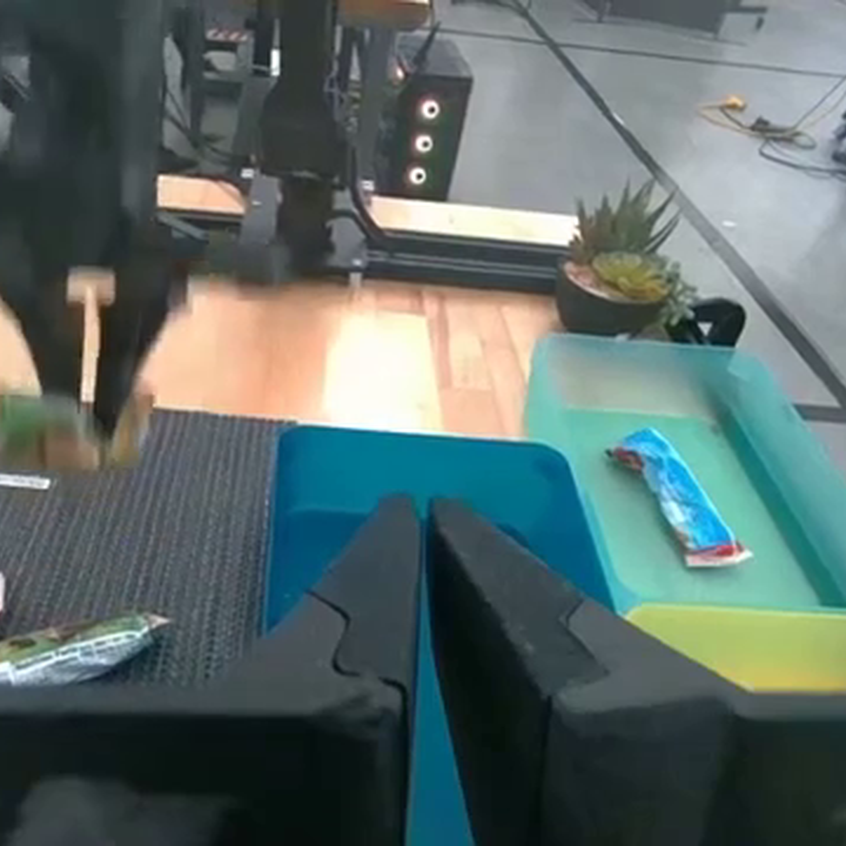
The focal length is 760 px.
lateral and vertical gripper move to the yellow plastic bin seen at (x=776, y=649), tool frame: right by 23.4 cm and down by 21.4 cm
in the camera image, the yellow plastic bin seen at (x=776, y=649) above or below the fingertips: below
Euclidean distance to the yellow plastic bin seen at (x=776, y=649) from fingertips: 40.7 cm
